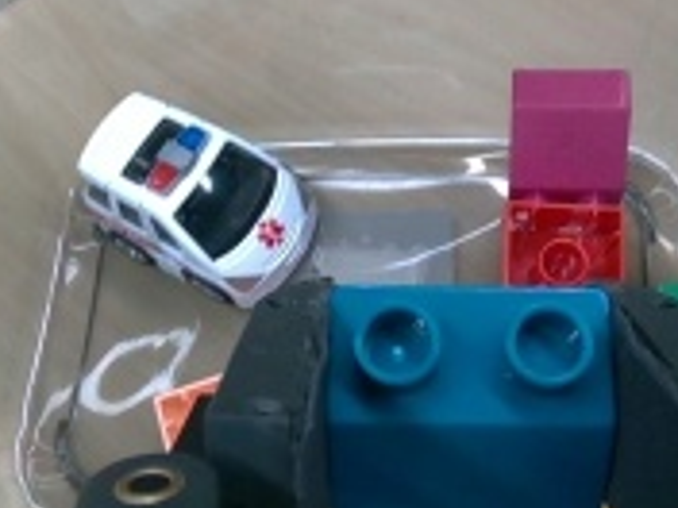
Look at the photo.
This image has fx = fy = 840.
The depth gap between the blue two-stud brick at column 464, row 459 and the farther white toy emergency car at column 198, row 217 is 138 mm.
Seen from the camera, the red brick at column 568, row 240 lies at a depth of 220 mm.
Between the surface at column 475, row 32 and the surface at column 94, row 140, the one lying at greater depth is the surface at column 475, row 32.
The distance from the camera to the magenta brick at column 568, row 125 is 223 mm.
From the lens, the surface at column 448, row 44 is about 281 mm away.
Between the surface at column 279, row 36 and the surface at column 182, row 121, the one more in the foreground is the surface at column 182, row 121.
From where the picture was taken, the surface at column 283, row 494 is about 73 mm away.
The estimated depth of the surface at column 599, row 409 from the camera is 87 mm.
